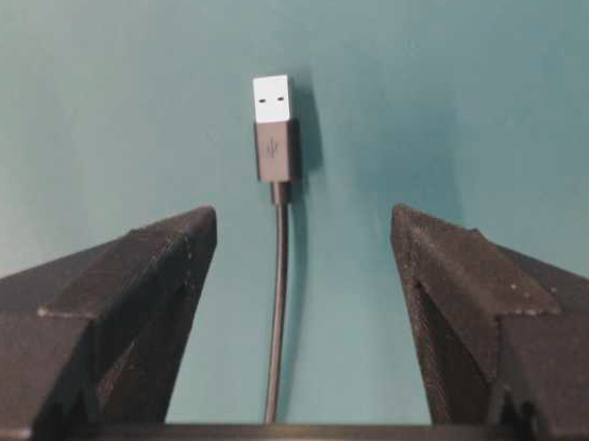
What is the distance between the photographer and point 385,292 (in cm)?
19.9

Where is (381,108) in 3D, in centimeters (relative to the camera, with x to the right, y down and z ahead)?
(2.4, -3.1, 19.3)

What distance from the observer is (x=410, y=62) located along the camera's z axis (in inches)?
7.49

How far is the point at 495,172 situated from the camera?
0.618 ft

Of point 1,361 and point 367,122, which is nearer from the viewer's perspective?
point 1,361

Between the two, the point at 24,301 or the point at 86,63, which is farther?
the point at 86,63

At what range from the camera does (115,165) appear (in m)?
0.213

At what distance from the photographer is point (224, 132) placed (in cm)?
20.4

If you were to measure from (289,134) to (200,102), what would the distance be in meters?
0.032

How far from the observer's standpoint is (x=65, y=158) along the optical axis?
21.7 centimetres

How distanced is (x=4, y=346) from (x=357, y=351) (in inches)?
5.46

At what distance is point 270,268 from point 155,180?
0.044 metres

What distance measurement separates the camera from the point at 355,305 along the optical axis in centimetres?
20.1

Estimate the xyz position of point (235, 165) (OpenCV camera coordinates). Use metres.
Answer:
(-0.017, -0.016, 0.205)

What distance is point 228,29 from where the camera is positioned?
0.658 ft

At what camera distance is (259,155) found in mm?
194

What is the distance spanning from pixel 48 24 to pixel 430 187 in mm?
126

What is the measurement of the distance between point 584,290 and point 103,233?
0.520 ft

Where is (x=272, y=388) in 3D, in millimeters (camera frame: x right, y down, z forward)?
(-6, 49, 202)

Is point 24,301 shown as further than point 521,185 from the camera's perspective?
No
